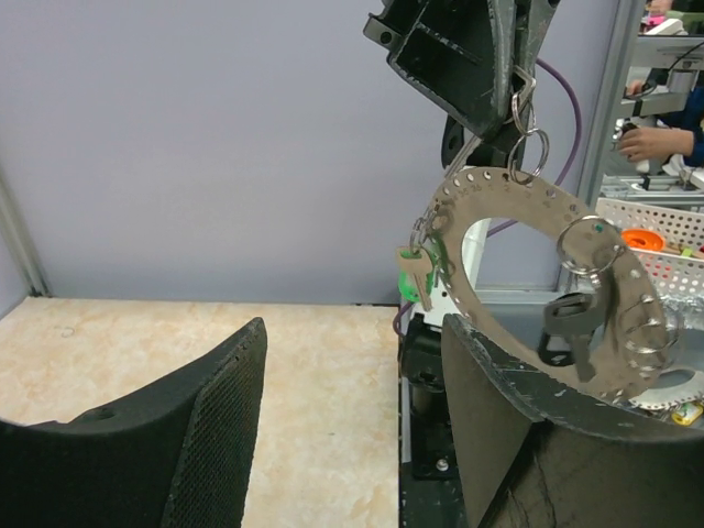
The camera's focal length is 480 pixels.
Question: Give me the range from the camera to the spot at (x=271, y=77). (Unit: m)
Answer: 0.725m

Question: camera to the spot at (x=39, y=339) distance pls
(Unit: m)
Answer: 0.789m

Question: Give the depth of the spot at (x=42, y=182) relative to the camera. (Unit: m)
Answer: 0.844m

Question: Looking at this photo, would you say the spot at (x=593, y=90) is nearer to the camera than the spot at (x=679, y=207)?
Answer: yes

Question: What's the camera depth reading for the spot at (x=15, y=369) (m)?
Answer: 0.729m

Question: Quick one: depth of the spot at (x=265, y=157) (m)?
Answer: 0.789m

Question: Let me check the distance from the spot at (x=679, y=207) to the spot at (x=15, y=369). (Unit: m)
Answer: 1.450m

